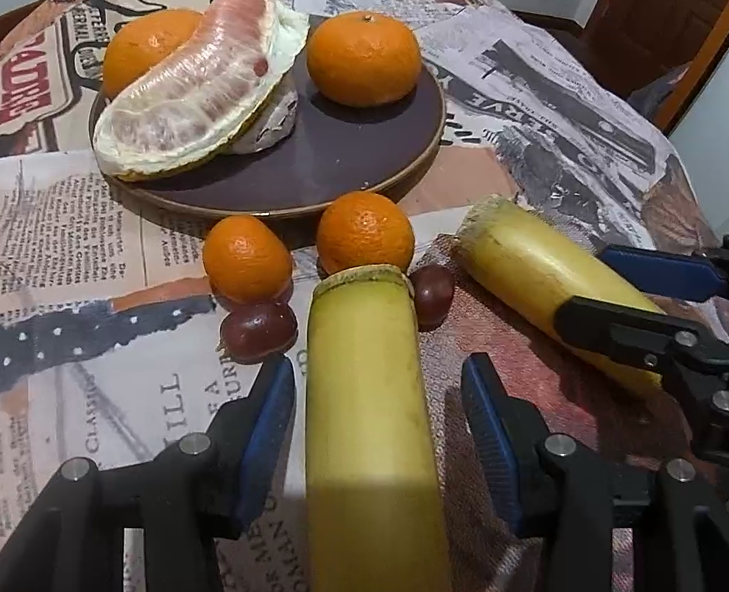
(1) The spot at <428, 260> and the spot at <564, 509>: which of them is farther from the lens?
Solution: spot at <428, 260>
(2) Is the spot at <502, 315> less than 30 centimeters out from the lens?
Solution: yes
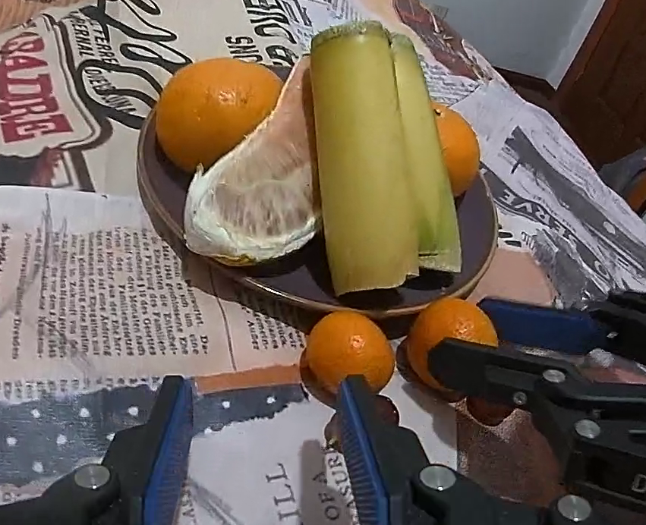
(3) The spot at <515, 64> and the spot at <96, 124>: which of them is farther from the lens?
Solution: spot at <515, 64>
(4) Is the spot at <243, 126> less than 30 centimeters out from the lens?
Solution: yes
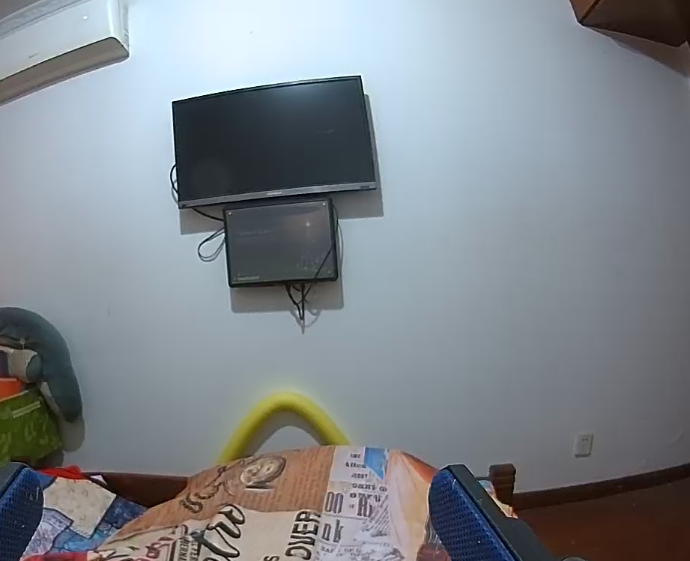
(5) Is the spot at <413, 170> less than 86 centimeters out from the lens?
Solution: no
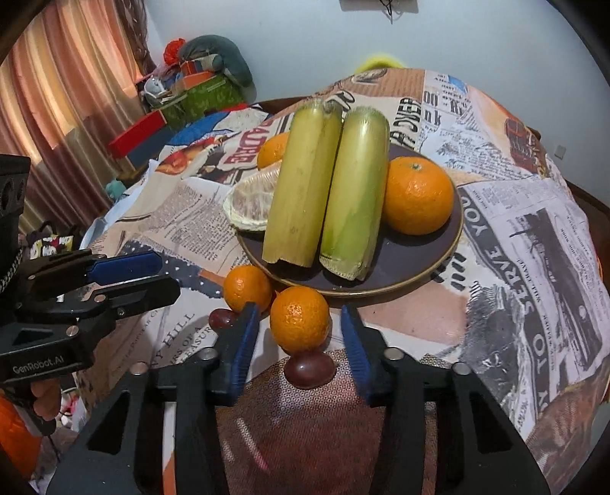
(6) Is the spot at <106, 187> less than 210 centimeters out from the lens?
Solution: yes
